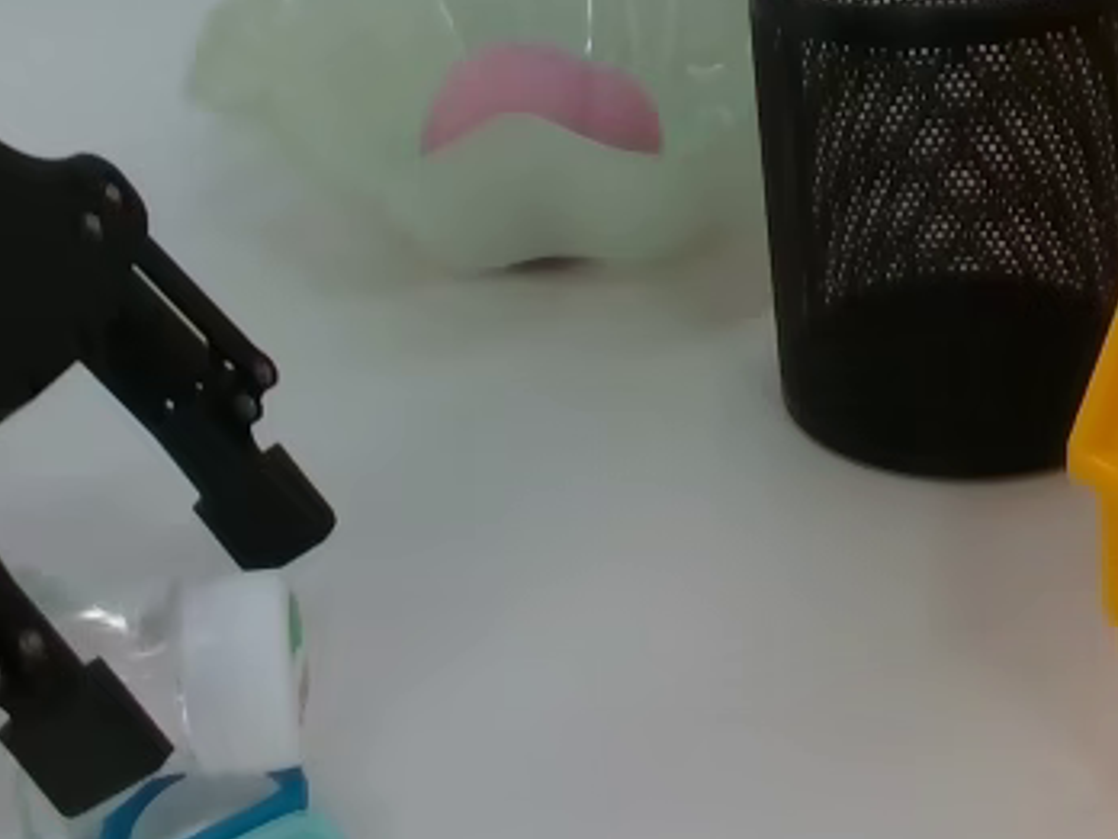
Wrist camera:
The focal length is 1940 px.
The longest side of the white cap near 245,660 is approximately 0.03 meters.
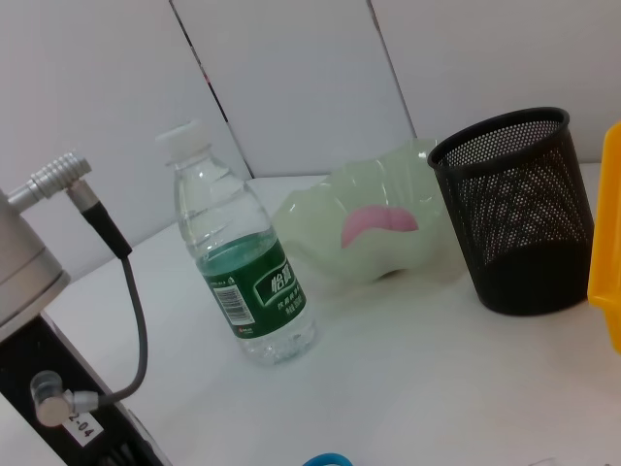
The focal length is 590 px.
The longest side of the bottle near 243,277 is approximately 0.18 meters.
